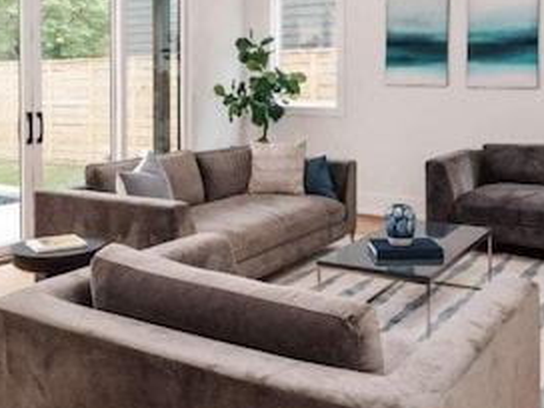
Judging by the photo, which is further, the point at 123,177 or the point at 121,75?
the point at 121,75

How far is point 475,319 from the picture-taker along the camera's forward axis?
5.70ft

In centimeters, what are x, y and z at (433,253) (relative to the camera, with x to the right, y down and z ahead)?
(79, 23, 345)

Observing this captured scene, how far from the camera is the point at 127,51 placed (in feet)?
18.8

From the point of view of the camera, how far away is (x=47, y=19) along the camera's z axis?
504 centimetres

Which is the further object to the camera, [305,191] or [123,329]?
[305,191]

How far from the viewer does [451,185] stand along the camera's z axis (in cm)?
485

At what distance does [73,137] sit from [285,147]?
5.35ft

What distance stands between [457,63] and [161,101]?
2576 mm

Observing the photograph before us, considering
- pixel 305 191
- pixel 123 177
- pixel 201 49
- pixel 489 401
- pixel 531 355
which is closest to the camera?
pixel 489 401

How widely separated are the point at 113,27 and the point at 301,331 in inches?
179

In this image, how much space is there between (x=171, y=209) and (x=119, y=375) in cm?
206

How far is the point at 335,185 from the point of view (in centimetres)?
506

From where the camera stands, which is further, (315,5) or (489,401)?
(315,5)

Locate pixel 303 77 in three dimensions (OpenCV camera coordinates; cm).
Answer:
(29, -116, 633)

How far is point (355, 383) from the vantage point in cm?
142

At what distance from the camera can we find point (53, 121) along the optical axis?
17.0ft

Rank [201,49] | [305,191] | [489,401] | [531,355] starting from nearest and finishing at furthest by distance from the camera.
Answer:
[489,401] → [531,355] → [305,191] → [201,49]

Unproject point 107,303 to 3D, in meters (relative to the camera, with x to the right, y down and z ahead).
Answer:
(-0.43, 0.25, 1.93)

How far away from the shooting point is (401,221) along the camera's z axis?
11.9 feet

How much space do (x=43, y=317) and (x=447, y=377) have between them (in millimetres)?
1006

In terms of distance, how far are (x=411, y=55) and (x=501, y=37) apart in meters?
0.79

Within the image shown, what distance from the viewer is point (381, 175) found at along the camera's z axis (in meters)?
6.33
